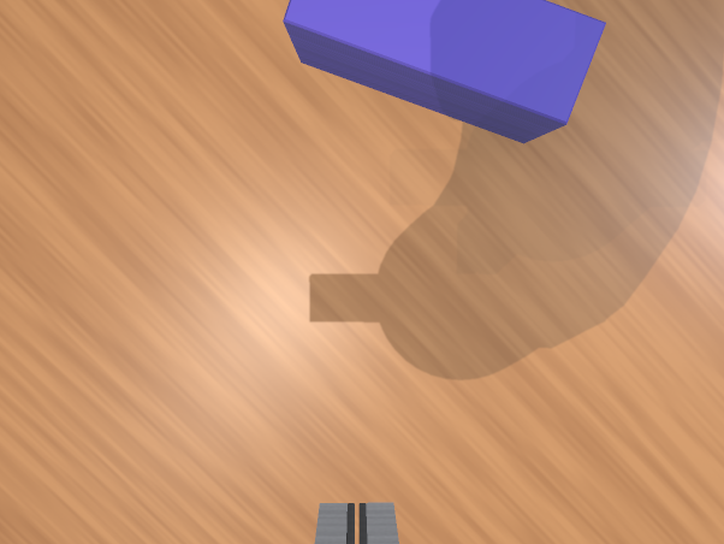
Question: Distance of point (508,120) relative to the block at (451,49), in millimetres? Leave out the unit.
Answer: 39

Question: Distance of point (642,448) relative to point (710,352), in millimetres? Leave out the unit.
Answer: 52

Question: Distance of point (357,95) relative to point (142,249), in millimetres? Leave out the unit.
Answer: 114

